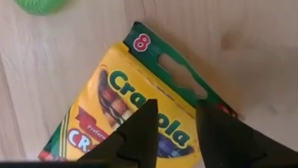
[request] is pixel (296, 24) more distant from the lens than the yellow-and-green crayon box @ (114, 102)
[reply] no
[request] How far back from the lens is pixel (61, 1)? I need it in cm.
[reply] about 13.1 centimeters
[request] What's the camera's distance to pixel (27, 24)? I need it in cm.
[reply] about 14.6 centimeters
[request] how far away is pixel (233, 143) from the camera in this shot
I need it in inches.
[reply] about 2.7 inches
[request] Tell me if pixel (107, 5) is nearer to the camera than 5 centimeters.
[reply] no
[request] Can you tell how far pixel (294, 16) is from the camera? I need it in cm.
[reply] about 9.7 centimeters
